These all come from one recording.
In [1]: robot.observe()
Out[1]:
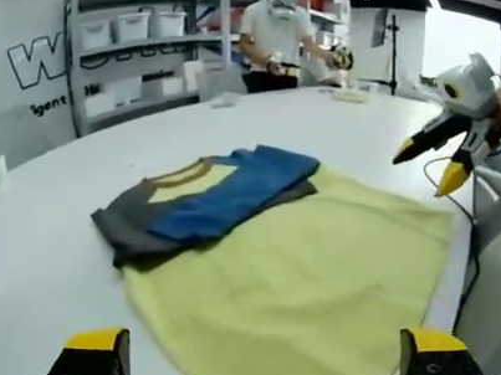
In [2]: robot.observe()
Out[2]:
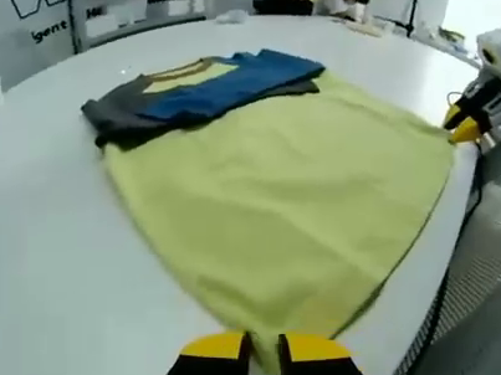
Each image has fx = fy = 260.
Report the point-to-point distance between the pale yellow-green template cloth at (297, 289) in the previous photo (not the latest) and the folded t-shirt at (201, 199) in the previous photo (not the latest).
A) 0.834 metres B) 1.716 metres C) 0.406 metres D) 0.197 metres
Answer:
D
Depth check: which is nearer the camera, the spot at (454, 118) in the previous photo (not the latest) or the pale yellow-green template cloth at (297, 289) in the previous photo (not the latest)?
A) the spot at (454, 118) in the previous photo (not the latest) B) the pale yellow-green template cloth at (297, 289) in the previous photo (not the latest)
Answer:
B
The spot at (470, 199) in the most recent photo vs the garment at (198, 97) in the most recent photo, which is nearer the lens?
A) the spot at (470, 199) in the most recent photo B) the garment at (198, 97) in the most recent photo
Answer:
A
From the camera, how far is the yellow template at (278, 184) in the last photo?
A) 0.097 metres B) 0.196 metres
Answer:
B
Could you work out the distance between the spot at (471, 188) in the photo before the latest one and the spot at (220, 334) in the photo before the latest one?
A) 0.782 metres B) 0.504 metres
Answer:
B
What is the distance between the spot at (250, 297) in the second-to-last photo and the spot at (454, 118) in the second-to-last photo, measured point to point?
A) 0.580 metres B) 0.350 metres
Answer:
B
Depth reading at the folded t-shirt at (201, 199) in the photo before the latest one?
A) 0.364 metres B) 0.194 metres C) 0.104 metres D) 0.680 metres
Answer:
A
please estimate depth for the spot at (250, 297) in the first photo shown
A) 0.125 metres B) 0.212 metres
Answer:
B
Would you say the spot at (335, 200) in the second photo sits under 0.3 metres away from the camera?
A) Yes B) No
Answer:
A
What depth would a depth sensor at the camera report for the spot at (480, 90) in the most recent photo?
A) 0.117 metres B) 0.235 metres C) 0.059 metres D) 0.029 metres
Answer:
B
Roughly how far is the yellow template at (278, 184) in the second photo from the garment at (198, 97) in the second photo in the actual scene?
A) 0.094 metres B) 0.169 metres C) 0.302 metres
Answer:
B
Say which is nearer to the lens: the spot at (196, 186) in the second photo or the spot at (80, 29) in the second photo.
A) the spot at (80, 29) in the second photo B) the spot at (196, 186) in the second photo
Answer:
B
